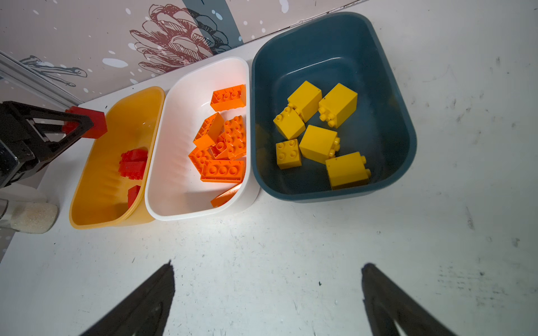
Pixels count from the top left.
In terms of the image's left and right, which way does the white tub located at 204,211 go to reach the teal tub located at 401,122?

right

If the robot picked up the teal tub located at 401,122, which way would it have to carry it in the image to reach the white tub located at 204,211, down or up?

down

